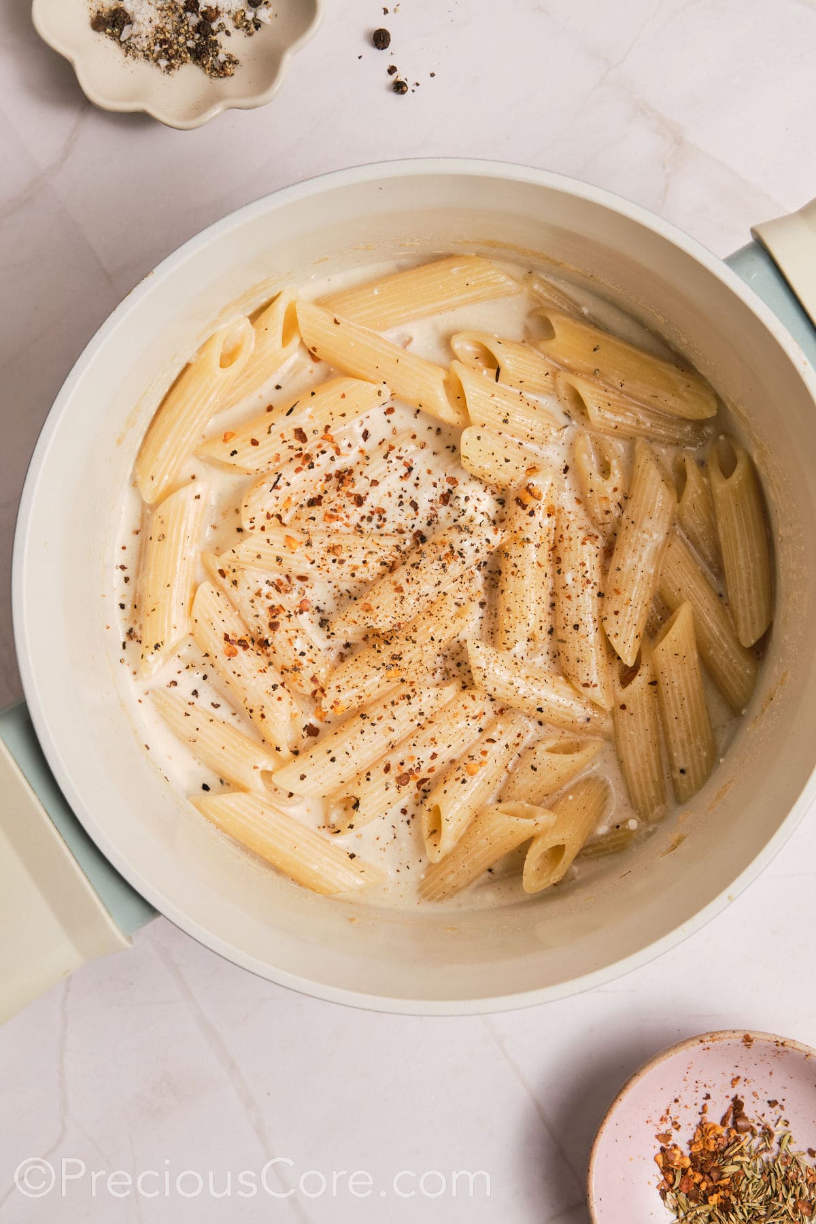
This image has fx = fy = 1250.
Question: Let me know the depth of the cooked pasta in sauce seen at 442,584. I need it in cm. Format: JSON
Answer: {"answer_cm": 31.5}

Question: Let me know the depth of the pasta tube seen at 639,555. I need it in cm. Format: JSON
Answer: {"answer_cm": 31.4}

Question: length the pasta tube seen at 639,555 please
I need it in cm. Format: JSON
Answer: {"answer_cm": 5.2}

